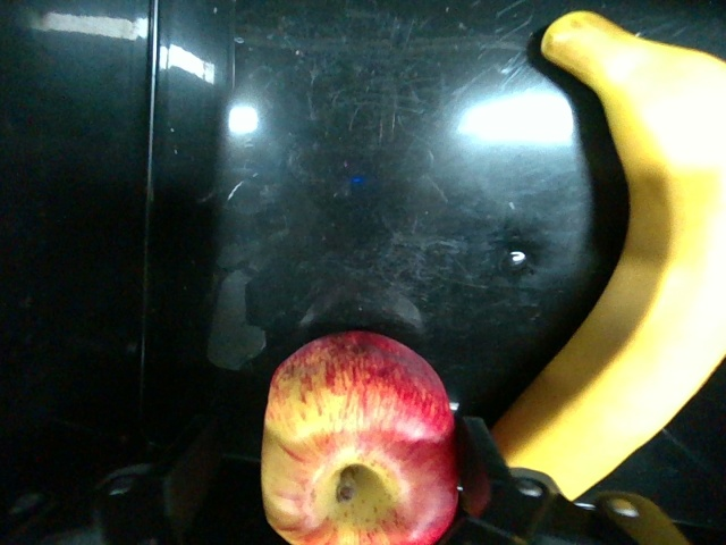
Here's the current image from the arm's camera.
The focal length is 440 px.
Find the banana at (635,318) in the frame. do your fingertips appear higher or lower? lower
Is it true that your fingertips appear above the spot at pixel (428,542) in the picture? yes
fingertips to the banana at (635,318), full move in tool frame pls right: 10cm, up: 5cm, back: 1cm
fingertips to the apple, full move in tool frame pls right: 1cm, up: 2cm, back: 4cm
